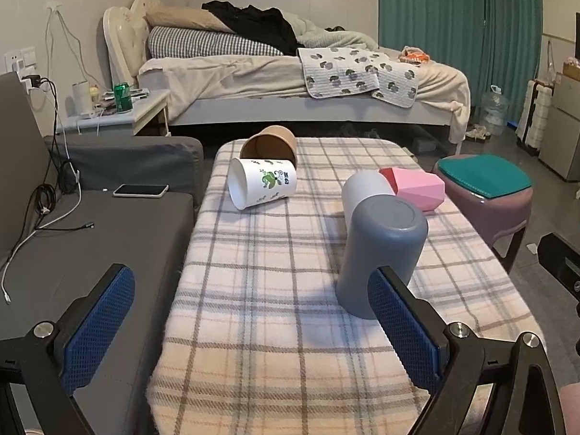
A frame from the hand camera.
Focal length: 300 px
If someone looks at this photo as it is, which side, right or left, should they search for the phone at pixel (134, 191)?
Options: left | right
left
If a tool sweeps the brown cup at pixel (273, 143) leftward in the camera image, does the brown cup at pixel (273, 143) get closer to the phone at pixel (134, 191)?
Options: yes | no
yes
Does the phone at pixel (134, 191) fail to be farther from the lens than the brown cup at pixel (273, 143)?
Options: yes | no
no
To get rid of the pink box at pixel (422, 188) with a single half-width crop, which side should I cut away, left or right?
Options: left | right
right
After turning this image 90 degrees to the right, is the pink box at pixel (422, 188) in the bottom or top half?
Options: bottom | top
bottom
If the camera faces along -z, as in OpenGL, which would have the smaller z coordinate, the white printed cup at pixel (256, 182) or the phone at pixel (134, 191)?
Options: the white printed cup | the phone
the phone
